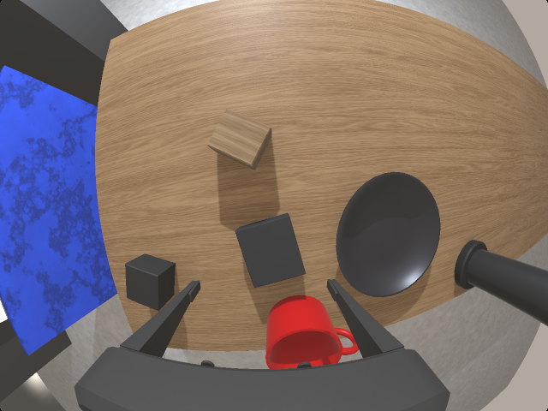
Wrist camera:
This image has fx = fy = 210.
- Tell me how far into the scene the cube located at (x=150, y=281) sits, measured from the camera. Report lengths in centimeters.
= 20.8
- Tell me how far into the scene the mug located at (x=303, y=343) sits, measured from the camera. Report lengths in centimeters.
= 25.9
- Tell me how far into the scene the bowl located at (x=388, y=235) sits, measured from the camera. Report lengths in centimeters.
= 25.3
- Tell me how far into the scene the box located at (x=271, y=250) sits, measured from the camera. Report lengths in centimeters.
= 22.6
- Tell me how far into the scene the block located at (x=241, y=139) sits, measured from the camera. Report lengths in centimeters.
= 20.7
